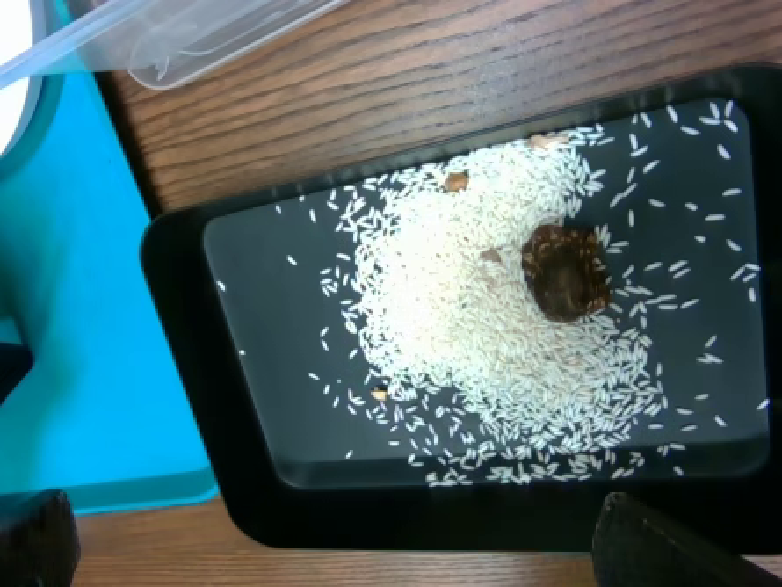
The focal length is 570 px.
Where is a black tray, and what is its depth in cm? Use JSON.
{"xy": [756, 492], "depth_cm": 24.6}
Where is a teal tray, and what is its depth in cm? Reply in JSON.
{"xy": [14, 252], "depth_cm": 35.2}
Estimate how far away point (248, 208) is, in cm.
29.1
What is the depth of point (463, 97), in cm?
24.4
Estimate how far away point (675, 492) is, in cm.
26.2
